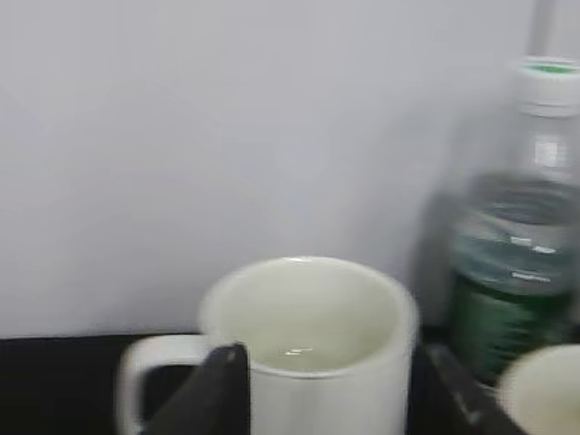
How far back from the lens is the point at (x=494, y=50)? Approx. 369 mm
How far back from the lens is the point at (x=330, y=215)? Approx. 410 mm
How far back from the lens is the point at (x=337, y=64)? Approx. 366 mm
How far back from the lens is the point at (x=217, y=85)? Approx. 367 mm
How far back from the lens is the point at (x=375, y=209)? Approx. 410 mm
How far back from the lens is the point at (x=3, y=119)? Approx. 368 mm
